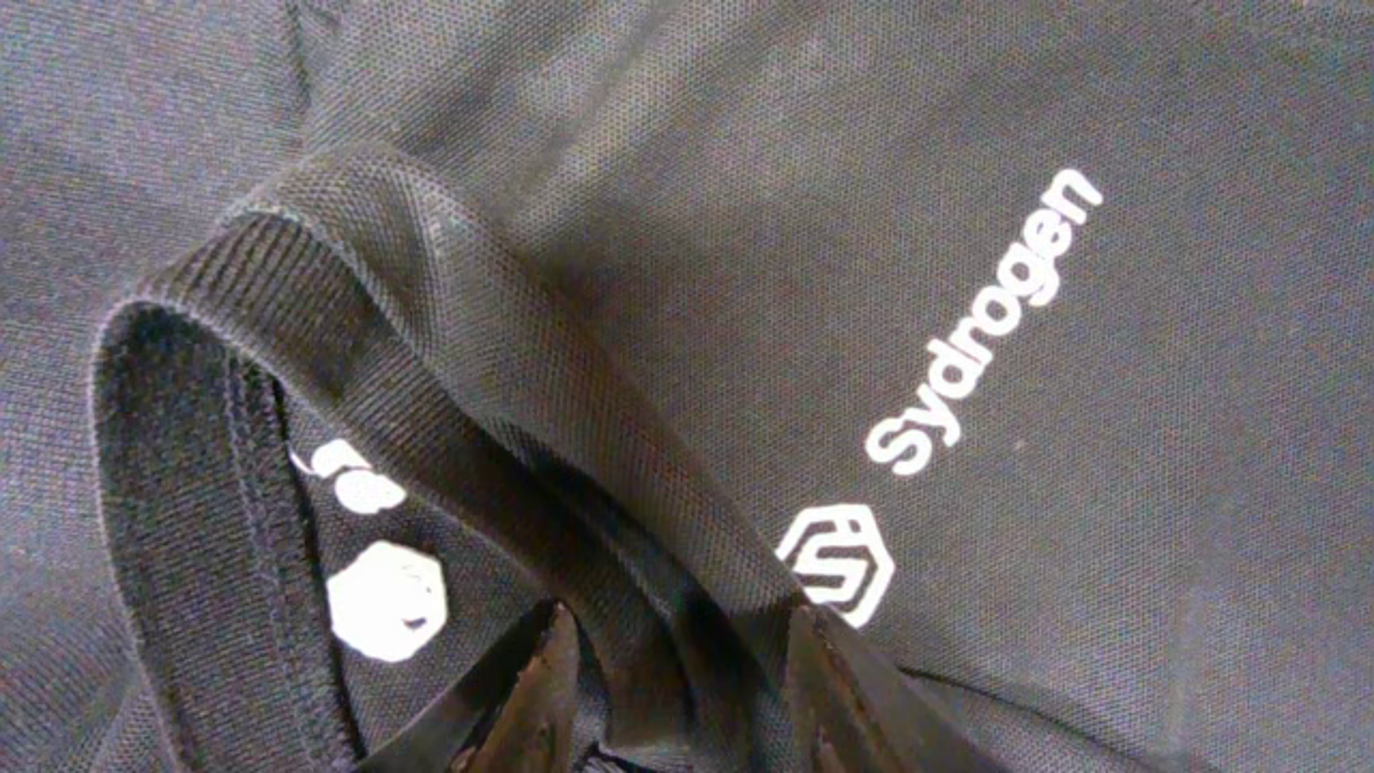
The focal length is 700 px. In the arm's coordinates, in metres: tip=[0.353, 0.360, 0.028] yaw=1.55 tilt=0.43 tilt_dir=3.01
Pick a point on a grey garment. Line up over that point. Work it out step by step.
Grey garment: at (756, 168)
Spot straight below the gripper: (673, 594)
Error right in the image ≈ 0.015 m
Error up in the image ≈ 0.074 m
Image right, in the arm's axes = (cos(yaw), sin(yaw)) = (cos(1.55), sin(1.55)) = (0.021, 1.000)
Image up, in the arm's axes = (-sin(yaw), cos(yaw)) = (-1.000, 0.021)
Move = error right · image right + error up · image up = 0.015 · (0.021, 1.000) + 0.074 · (-1.000, 0.021) = (-0.074, 0.017) m
Target = tip + move = (0.353, 0.360) + (-0.074, 0.017) = (0.279, 0.377) m
Length of the move = √((-0.074)² + 0.017²) = 0.076 m
Lined up before the move (within 0.02 m)? 0.076 ≥ 0.02, so no
